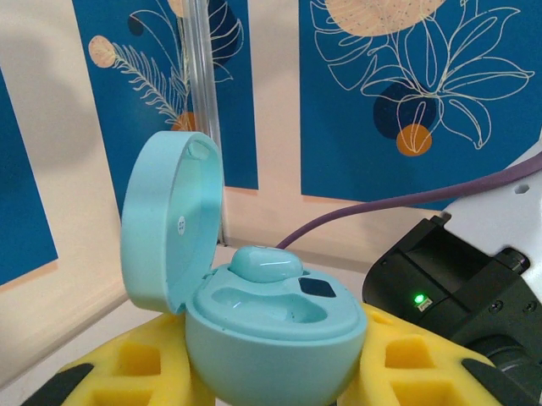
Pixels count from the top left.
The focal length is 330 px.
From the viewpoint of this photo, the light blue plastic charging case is 57 millimeters away.
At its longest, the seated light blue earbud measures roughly 19 millimeters.
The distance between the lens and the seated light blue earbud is 84 millimeters.
